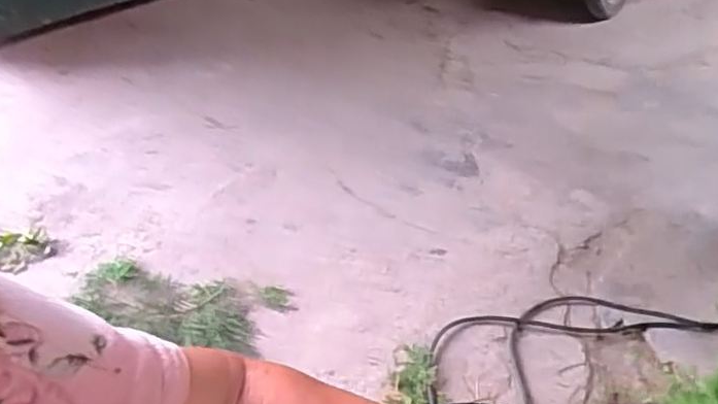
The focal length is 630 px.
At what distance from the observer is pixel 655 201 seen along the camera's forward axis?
1.26 metres

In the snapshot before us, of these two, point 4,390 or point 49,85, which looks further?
point 49,85

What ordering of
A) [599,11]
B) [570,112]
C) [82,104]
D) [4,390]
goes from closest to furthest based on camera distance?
[4,390], [570,112], [82,104], [599,11]

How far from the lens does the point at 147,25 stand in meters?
1.84

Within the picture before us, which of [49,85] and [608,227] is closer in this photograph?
[608,227]

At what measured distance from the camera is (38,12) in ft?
5.67

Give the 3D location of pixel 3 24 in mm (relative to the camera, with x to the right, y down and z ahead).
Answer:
(-865, -439, 1730)

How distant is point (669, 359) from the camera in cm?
96.8

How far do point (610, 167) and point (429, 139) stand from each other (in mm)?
425

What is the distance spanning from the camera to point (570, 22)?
6.538 feet

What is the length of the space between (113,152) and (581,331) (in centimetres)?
126.3

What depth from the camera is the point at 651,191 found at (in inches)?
50.87

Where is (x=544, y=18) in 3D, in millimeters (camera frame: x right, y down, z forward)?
(631, -622, 2079)

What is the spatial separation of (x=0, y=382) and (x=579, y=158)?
136.7cm

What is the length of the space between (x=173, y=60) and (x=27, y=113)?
38.6cm

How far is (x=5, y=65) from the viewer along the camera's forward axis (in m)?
1.70

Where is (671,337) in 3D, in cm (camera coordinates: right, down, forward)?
(51.9, 22.5, 97.8)

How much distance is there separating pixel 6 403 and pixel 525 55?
1782 mm

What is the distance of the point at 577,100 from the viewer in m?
1.58

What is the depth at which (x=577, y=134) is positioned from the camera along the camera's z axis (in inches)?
57.80

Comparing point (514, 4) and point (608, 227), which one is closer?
point (608, 227)

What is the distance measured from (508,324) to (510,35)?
112.8cm

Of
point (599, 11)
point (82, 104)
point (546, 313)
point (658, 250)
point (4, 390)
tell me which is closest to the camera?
point (4, 390)
